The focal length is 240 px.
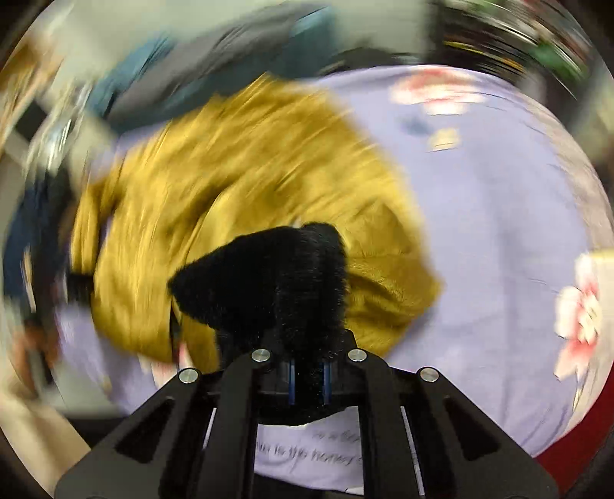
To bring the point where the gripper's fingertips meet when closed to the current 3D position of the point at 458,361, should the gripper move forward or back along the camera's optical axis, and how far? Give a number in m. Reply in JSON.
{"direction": "forward", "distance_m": 0.066}

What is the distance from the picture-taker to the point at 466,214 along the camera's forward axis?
0.796 feet

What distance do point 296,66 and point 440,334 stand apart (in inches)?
36.76

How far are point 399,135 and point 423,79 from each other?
0.141 meters

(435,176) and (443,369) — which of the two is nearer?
(443,369)

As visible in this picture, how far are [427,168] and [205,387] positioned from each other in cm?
34.6

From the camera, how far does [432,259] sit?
0.249m

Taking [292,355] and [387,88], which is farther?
[387,88]

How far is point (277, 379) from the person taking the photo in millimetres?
72

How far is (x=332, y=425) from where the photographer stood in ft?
0.710

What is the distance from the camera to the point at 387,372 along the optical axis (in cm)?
6.9

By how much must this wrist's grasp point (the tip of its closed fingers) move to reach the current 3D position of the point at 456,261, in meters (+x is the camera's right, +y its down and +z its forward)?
(0.173, -0.023, 0.104)

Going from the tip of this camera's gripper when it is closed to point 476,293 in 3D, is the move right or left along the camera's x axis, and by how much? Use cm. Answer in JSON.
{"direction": "right", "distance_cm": 18.8}

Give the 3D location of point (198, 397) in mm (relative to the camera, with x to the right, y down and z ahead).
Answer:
(-35, 48, 61)

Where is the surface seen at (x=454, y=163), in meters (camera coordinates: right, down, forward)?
(0.208, -0.121, 0.268)

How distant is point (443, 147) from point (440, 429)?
35.3cm

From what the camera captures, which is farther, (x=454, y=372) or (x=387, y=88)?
(x=387, y=88)

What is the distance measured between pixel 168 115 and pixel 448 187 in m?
1.237

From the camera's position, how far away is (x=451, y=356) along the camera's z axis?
0.202 metres

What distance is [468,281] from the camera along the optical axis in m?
0.219

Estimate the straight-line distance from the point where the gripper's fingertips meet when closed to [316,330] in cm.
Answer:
4.7

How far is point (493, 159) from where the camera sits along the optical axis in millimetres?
234

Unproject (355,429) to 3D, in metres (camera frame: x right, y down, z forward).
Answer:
(0.056, 0.203, 0.207)

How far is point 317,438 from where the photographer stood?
0.215 metres

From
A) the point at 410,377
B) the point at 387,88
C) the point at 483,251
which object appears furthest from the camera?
the point at 387,88

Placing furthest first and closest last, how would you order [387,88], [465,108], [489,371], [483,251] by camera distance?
1. [387,88]
2. [465,108]
3. [483,251]
4. [489,371]

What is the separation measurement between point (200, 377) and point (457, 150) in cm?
37.7
